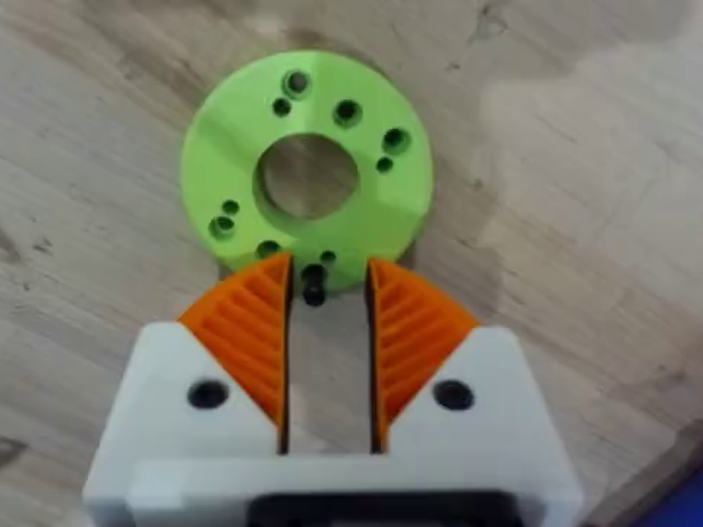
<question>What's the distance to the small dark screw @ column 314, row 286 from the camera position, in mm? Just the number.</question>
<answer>206</answer>
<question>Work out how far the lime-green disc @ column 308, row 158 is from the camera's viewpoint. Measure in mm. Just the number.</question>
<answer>199</answer>
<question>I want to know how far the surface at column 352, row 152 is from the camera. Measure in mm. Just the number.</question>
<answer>180</answer>
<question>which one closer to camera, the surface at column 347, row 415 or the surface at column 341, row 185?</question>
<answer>surface at column 341, row 185</answer>
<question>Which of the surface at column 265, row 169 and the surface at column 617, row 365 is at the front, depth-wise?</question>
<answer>surface at column 265, row 169</answer>
